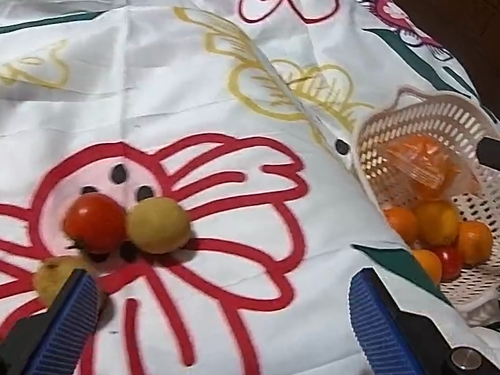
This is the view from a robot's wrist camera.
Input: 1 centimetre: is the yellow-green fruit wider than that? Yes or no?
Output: Yes.
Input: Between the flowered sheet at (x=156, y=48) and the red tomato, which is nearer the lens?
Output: The red tomato.
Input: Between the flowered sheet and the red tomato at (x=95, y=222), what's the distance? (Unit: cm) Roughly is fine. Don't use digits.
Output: Fifteen centimetres.
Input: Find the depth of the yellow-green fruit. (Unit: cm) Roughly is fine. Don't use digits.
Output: Eighteen centimetres.
